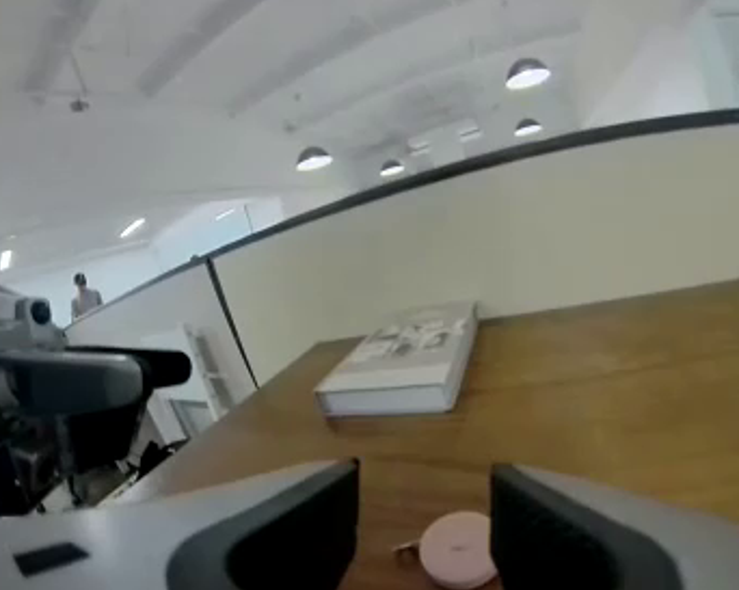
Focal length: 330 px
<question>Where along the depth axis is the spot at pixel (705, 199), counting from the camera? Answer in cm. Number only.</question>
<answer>33.4</answer>
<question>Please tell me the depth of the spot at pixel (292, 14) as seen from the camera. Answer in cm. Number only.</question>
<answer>282.7</answer>
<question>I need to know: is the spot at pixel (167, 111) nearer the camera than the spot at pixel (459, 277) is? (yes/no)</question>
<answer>No.</answer>
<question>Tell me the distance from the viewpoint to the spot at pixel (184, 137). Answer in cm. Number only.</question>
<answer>374.8</answer>
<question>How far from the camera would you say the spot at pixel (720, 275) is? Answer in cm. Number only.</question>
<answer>34.5</answer>
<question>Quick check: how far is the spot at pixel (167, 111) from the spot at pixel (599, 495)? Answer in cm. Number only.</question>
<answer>486.4</answer>
